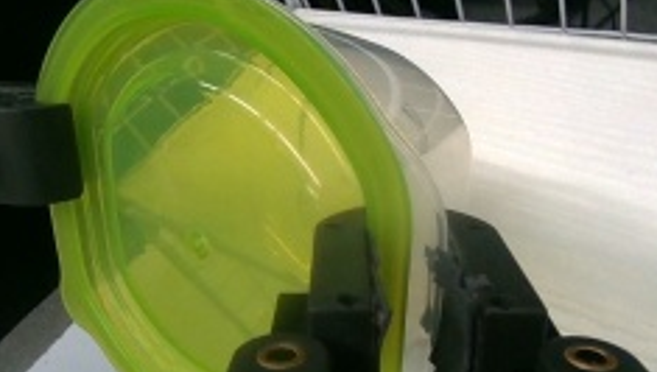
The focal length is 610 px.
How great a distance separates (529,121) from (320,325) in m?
0.187

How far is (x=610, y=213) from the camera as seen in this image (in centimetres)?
19.5

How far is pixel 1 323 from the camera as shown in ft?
4.886

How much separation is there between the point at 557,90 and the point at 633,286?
0.096 meters

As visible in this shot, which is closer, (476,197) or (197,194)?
(197,194)

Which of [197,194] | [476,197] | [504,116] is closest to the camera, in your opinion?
[197,194]

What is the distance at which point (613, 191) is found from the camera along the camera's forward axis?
201mm

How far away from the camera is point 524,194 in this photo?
21.3 centimetres

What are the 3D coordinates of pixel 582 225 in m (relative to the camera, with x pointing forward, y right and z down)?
(0.196, 0.083, 0.013)

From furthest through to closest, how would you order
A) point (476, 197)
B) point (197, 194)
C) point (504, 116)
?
1. point (504, 116)
2. point (476, 197)
3. point (197, 194)

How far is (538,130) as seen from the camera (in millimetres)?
233

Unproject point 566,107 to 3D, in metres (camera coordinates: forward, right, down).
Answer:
(0.235, 0.092, -0.030)

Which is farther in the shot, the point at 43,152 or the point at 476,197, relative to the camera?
the point at 476,197

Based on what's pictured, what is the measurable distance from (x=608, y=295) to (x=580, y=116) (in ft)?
0.263

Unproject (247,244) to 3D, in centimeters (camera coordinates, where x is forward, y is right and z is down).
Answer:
(13.5, -1.8, 1.3)

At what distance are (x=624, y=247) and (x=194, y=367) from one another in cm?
13.3

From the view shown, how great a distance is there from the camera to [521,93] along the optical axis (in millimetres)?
250

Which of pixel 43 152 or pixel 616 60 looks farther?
pixel 616 60

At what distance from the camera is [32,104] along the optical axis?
0.144 meters

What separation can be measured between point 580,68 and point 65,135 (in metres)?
0.197

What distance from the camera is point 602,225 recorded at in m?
0.193

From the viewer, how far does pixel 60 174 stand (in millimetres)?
144

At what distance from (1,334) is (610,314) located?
1.631 metres
